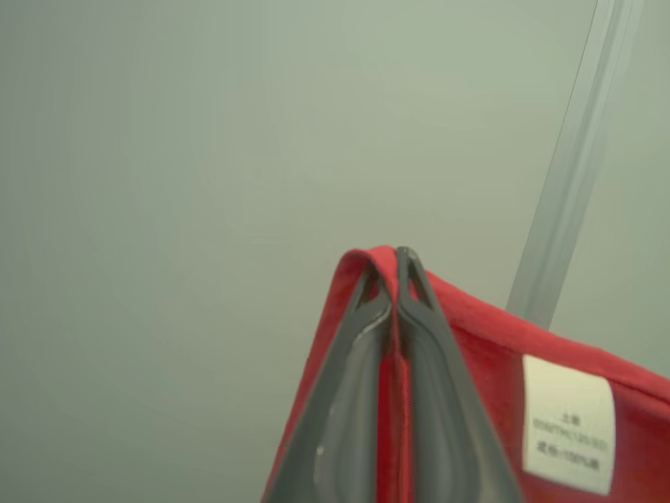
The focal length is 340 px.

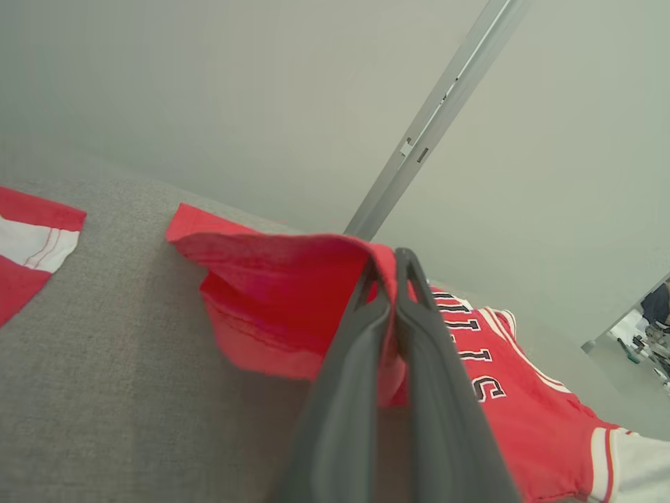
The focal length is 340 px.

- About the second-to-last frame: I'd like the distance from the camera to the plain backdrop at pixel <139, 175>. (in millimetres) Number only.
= 394
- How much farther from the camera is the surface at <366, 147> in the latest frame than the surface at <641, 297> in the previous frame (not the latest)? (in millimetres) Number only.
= 233
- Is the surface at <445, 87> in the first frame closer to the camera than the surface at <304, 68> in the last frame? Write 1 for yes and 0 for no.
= 1
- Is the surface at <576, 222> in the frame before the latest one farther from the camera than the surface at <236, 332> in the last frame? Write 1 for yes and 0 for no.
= 1
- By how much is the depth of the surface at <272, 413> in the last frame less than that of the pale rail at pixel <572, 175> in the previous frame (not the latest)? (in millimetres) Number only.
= 189
